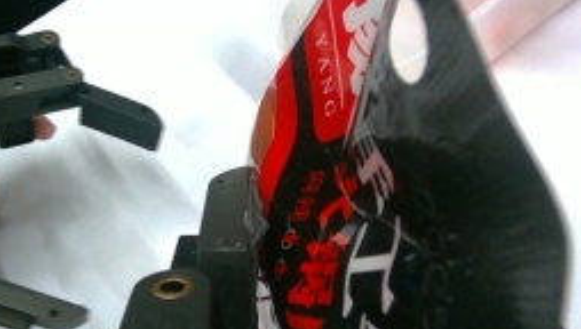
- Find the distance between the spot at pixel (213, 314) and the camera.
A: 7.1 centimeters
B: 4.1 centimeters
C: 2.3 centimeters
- A
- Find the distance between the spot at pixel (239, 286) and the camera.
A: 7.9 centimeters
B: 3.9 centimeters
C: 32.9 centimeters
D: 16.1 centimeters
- A
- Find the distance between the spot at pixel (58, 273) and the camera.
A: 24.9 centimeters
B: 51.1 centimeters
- A
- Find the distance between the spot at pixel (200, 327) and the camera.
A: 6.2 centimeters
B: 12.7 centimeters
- A
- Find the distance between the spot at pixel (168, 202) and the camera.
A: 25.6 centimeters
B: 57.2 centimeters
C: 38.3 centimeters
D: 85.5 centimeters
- A
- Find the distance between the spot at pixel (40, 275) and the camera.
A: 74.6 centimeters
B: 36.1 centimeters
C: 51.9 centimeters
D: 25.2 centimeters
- D
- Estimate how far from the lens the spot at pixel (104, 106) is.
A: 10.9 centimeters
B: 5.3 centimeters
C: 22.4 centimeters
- C
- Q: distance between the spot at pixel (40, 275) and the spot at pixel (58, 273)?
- 1.2 centimeters
